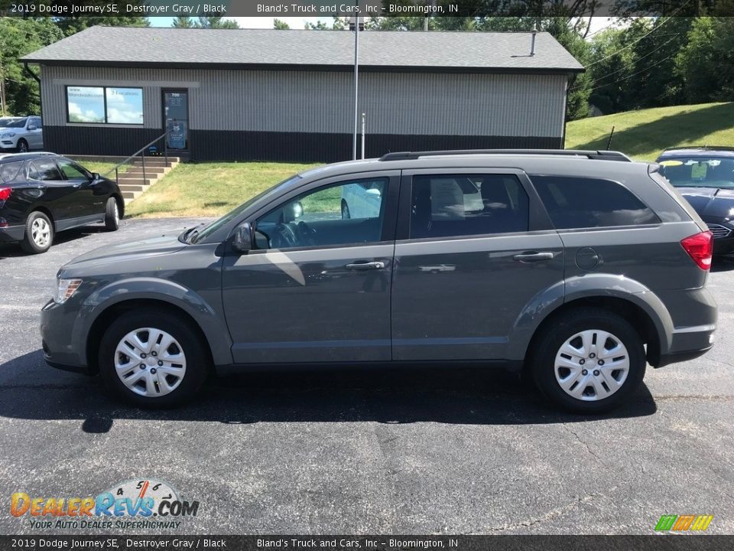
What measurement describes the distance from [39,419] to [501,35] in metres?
25.2

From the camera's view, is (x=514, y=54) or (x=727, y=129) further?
(x=727, y=129)

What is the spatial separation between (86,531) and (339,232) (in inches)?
94.0

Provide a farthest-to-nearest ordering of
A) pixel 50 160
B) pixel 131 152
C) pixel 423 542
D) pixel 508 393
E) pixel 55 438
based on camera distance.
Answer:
1. pixel 131 152
2. pixel 50 160
3. pixel 508 393
4. pixel 55 438
5. pixel 423 542

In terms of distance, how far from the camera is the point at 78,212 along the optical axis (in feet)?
39.5

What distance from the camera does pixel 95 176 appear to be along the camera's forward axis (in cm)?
1286

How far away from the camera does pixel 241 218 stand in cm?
456

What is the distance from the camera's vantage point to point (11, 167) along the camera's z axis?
10.7 m

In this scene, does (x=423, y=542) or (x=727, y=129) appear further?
(x=727, y=129)

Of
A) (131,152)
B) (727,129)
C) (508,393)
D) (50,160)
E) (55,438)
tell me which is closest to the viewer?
(55,438)

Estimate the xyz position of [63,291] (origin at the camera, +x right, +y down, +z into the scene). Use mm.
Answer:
(-2122, 115, 4594)

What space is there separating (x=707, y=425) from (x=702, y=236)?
1268mm

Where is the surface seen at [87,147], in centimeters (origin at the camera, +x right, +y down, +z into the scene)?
(-996, -457, 2345)

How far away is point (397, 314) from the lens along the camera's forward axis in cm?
444

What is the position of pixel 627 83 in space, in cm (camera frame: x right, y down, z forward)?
(1929, -1425, 4875)

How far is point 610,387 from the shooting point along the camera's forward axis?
14.7 feet

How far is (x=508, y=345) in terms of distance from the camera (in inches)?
177

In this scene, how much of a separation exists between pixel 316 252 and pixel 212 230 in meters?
0.81

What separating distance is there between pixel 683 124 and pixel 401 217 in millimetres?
34017

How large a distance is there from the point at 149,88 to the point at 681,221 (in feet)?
72.1

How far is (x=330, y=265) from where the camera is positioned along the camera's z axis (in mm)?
4410

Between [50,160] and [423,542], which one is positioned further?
[50,160]

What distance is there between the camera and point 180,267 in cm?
446
